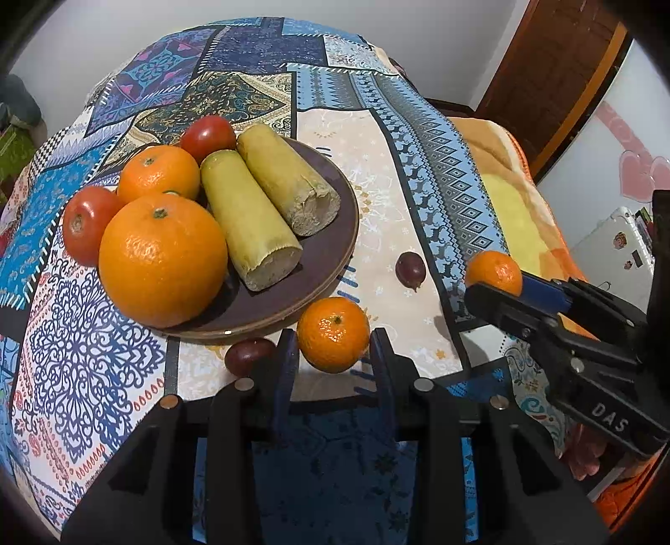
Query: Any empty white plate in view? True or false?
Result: False.
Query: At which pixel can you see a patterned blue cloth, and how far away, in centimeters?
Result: (x=397, y=127), 24.0 cm
